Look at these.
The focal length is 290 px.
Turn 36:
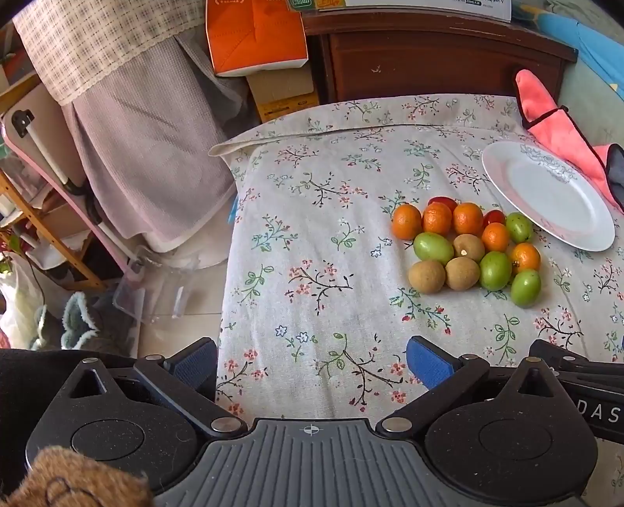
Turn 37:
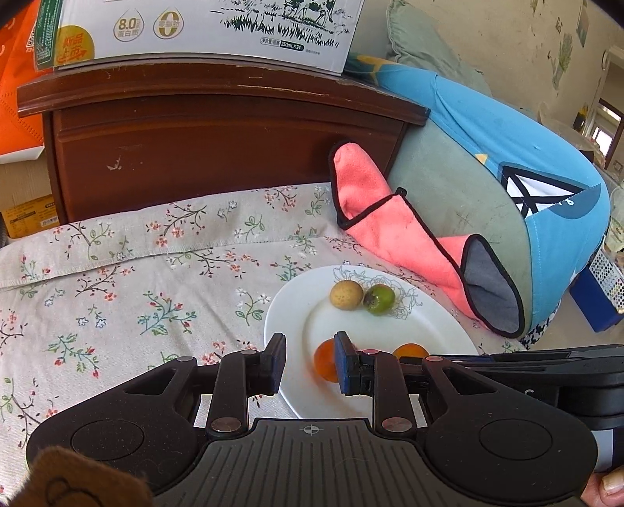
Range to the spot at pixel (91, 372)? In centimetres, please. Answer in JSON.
{"result_cm": 14.9}

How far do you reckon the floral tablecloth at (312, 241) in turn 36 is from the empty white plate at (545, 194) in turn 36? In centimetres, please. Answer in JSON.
{"result_cm": 29.3}

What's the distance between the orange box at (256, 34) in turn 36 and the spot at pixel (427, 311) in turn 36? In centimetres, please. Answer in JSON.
{"result_cm": 49.7}

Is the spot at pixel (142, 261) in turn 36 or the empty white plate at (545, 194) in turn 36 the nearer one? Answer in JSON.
{"result": "empty white plate at (545, 194) in turn 36"}

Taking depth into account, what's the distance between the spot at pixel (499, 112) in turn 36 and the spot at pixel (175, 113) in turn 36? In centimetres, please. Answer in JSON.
{"result_cm": 55.5}

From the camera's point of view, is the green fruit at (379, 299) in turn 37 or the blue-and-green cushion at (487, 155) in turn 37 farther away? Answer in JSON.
{"result": "blue-and-green cushion"}

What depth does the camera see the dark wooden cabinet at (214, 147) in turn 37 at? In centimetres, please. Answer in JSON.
{"result_cm": 27.1}

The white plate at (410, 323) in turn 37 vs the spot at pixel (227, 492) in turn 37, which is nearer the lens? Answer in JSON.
{"result": "spot at pixel (227, 492) in turn 37"}

